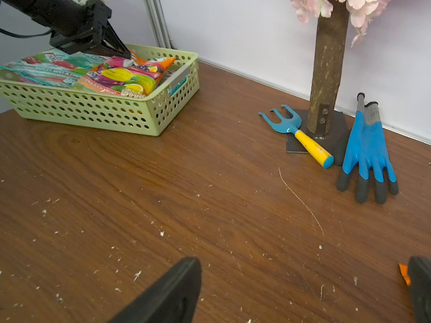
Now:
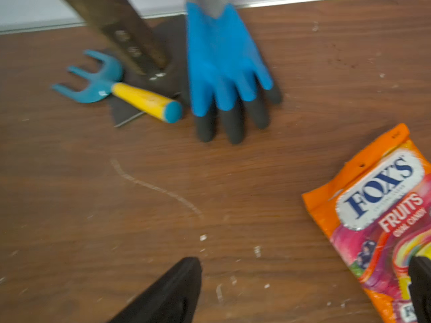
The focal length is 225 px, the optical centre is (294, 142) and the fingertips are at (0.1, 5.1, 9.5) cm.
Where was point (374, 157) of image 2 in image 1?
out of view
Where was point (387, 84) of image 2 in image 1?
out of view
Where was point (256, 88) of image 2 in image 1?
[384, 177]
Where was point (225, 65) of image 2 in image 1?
[368, 154]
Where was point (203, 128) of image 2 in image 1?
[342, 181]
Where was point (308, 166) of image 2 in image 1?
[406, 247]
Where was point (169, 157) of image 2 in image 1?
[312, 186]
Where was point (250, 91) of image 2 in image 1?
[381, 176]
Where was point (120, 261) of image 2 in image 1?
[265, 227]
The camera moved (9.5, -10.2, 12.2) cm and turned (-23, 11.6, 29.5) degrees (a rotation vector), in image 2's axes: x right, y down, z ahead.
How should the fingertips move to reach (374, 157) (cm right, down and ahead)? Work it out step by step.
In image 1: out of view, so can't triangulate
Estimated depth ≈ 23.9 cm
Right of the camera ≈ 8.5 cm
Down from the camera ≈ 1.4 cm
Offset = (right, down, depth) − fingertips = (8.5, 1.4, 23.9) − (0.1, 5.1, 9.5) = (8.4, -3.7, 14.4) cm
Between the fingers? no
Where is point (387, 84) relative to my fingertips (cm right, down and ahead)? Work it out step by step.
In image 1: out of view, so can't triangulate
Estimated depth ≈ 30.0 cm
Right of the camera ≈ 12.3 cm
Down from the camera ≈ -7.3 cm
Offset = (right, down, depth) − fingertips = (12.3, -7.3, 30.0) − (0.1, 5.1, 9.5) = (12.2, -12.4, 20.5) cm
Between the fingers? no
